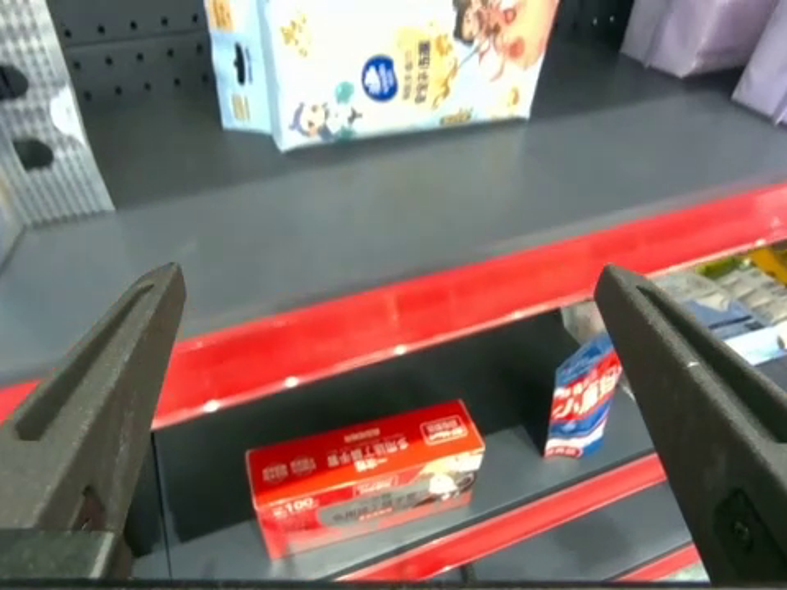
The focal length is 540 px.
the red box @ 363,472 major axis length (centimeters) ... 23.6
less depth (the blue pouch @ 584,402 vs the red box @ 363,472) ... red box
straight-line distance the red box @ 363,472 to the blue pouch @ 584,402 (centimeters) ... 27.9
